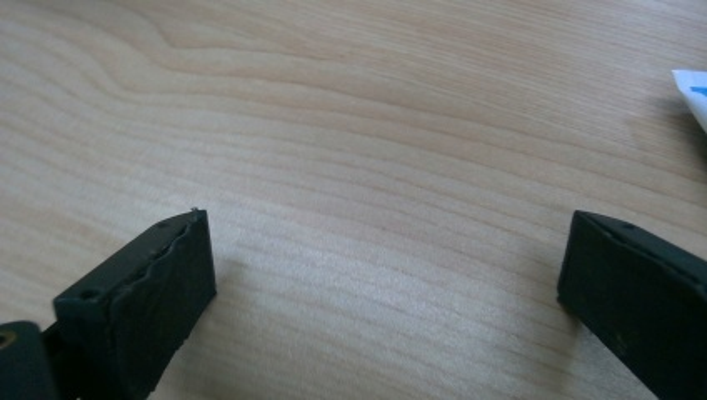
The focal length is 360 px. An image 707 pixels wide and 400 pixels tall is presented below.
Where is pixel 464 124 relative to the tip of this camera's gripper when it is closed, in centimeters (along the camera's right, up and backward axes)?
(2.8, 3.1, -0.6)

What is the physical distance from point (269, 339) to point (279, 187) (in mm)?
43

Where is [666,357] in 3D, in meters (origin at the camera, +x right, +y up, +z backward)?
(0.053, -0.027, -0.061)

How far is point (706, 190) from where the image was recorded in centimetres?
10.7

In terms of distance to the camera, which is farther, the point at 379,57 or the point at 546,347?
the point at 379,57

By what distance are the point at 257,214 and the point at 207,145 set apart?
0.031m

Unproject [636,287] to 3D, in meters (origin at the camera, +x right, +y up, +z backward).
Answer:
(0.051, -0.016, -0.065)

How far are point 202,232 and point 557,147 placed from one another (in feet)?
0.349

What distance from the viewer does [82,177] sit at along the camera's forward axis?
111 mm

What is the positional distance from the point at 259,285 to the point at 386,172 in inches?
1.93

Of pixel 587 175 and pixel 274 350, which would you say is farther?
pixel 587 175

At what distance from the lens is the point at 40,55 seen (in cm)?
13.6

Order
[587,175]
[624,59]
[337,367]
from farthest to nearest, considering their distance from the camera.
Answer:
1. [624,59]
2. [587,175]
3. [337,367]

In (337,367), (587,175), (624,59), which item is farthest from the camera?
(624,59)

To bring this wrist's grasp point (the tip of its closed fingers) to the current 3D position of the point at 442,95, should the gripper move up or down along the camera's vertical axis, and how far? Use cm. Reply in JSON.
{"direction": "up", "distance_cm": 4.2}

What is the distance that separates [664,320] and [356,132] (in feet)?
0.288

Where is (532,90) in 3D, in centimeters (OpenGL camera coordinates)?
(6.2, 3.8, -12.5)

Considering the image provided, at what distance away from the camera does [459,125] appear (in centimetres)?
11.9

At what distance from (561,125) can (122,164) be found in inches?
5.56

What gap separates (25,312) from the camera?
9.3cm

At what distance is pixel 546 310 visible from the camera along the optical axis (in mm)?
91

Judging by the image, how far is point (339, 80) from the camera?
128mm

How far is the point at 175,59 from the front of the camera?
0.134 m

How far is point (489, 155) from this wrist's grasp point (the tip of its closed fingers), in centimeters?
3.9

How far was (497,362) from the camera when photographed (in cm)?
8.6

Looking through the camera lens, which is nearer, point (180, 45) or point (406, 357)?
point (406, 357)

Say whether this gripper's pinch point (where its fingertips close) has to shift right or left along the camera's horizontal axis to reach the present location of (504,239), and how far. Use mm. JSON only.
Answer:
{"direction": "right", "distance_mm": 33}
